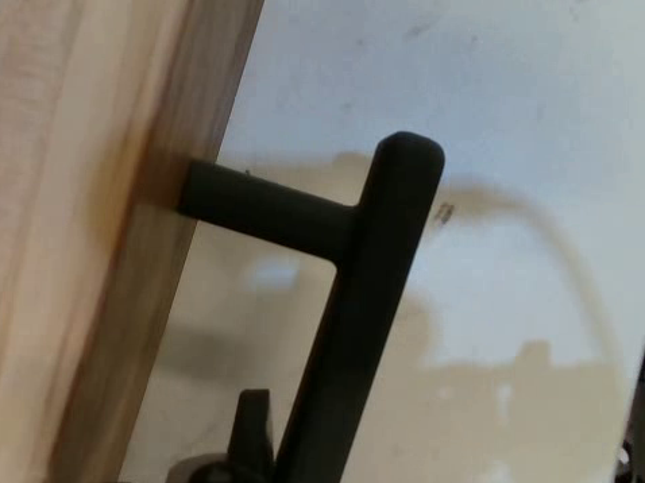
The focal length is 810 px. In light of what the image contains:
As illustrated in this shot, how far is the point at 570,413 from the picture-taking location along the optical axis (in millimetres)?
257

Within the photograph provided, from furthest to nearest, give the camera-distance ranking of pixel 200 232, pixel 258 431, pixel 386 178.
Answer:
pixel 200 232 > pixel 386 178 > pixel 258 431

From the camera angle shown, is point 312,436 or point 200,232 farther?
point 200,232

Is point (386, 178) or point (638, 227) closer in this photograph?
point (386, 178)

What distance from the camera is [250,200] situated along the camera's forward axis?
0.586 ft

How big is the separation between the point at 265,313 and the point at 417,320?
1.89 inches

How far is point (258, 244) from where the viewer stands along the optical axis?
25.4cm

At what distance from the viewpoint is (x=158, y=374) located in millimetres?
255

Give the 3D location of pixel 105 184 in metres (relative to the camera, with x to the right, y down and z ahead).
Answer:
(-0.033, -0.009, 0.124)

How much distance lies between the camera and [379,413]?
0.26 meters

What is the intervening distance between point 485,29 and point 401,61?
0.03 meters

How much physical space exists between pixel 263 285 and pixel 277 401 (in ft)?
0.12

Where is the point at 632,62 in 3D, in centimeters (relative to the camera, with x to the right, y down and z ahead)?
(9.4, -5.4, 25.4)

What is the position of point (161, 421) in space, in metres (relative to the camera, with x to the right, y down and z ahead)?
(-0.051, 0.057, 0.256)

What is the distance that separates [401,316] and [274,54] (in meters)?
0.09

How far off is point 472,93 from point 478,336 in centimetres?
7.5

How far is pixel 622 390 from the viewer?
25.7cm

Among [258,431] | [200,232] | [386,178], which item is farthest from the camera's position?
[200,232]

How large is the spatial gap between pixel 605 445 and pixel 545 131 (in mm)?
100

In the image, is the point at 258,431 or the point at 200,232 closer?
the point at 258,431

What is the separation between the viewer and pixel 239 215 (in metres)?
0.18

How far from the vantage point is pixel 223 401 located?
0.26 metres

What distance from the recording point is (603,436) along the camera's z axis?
0.26 metres
